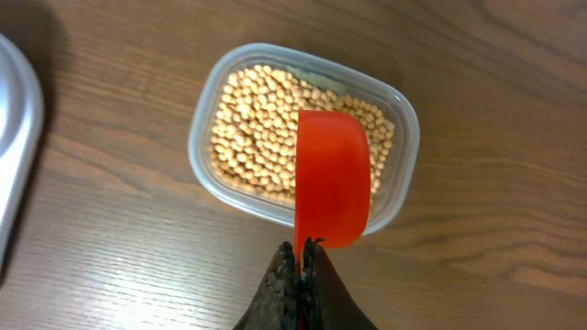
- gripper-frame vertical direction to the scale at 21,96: up
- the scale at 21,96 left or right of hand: left
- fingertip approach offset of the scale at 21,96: 15.9 centimetres
